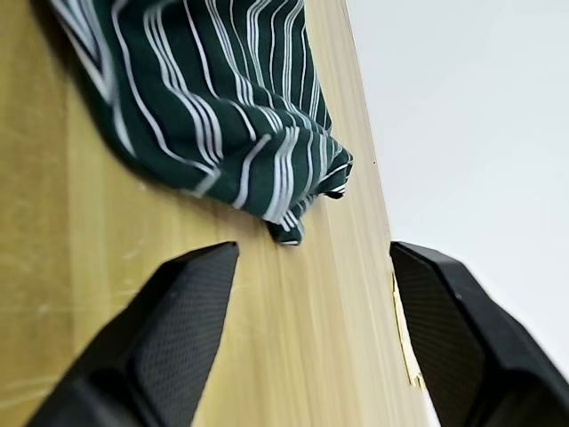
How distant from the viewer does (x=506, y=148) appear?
574 mm

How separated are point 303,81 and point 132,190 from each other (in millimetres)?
229

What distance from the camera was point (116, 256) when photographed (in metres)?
0.11

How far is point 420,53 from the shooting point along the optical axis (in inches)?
25.09

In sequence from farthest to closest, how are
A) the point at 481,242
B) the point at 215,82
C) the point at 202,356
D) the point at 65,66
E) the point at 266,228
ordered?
1. the point at 481,242
2. the point at 266,228
3. the point at 215,82
4. the point at 65,66
5. the point at 202,356

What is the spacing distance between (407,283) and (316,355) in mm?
183

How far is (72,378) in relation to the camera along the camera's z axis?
0.05m

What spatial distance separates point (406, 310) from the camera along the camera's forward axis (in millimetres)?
87

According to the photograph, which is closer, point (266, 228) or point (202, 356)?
point (202, 356)

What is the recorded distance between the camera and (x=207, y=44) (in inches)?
5.49

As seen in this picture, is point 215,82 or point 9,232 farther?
point 215,82

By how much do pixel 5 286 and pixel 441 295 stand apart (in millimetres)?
123

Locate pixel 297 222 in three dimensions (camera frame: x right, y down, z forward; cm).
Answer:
(0.8, -0.4, 22.9)

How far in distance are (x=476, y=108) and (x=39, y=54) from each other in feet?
2.42

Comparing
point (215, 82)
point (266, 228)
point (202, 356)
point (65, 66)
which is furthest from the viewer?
point (266, 228)

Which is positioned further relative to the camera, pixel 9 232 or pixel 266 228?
pixel 266 228

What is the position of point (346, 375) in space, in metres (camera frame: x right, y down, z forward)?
(0.063, 0.160, 0.293)

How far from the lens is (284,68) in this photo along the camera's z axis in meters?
0.25

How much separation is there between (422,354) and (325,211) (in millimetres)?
260

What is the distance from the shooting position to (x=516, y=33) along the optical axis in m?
0.56

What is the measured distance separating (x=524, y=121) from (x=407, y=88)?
0.833 ft

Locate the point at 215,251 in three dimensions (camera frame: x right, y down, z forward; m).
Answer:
(-0.022, 0.007, 0.083)

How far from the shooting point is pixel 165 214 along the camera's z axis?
0.12 m
